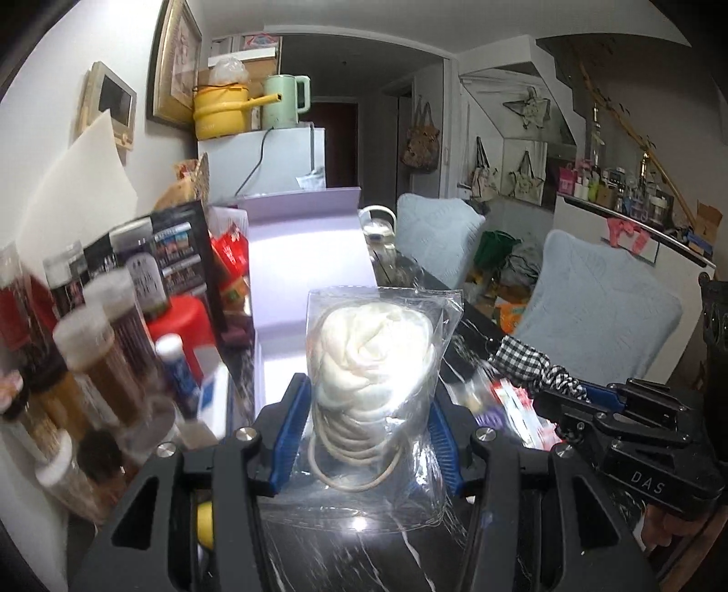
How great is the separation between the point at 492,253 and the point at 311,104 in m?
3.150

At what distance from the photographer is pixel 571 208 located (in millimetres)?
1310

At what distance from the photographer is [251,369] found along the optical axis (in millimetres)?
436

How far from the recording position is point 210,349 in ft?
0.990

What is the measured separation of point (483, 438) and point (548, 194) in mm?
2964

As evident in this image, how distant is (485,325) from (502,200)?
84.36 inches

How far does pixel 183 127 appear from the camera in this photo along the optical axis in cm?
74.9

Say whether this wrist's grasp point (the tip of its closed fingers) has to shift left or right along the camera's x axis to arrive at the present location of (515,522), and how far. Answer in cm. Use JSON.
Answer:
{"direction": "right", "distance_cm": 3.4}

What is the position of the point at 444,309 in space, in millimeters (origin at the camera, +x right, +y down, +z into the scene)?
(37, 1, 123)

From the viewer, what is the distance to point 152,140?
1.752 feet

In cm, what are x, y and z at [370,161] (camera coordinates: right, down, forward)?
(11.3, -201.7, 348.8)

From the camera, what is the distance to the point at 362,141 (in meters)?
3.511

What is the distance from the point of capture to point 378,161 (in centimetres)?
331.7

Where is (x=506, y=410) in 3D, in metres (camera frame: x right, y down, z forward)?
(0.185, 0.132, 0.307)

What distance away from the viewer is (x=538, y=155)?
202.5cm

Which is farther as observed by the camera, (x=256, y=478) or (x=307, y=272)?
(x=307, y=272)

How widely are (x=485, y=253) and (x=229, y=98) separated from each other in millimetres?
2087

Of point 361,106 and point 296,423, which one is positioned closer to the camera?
point 296,423

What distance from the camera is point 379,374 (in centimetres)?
10.4

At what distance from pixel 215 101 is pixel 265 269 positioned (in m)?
0.805

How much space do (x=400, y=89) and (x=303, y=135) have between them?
2.286m

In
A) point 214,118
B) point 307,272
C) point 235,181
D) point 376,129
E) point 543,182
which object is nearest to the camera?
point 307,272

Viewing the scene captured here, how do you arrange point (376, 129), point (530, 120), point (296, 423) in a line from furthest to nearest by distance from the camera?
1. point (376, 129)
2. point (530, 120)
3. point (296, 423)

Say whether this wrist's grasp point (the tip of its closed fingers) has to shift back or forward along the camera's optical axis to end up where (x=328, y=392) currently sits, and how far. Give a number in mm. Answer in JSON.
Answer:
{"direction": "back", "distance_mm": 24}

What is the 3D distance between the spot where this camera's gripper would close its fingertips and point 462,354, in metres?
0.394

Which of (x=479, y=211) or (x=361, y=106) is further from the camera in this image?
(x=361, y=106)

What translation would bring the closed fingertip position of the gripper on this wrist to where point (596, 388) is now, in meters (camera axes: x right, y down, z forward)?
(0.157, 0.020, 0.001)
